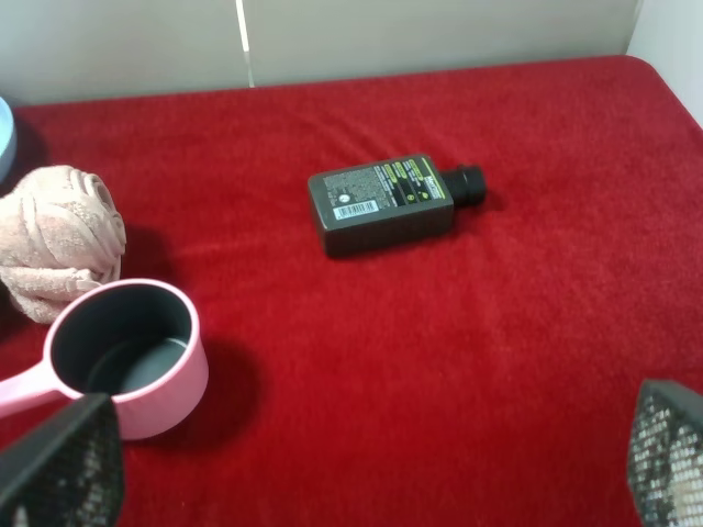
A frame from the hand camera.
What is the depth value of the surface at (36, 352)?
~45.2 centimetres
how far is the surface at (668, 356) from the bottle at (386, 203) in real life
~22.0 centimetres
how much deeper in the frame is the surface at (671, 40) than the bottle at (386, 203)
~15.7 centimetres
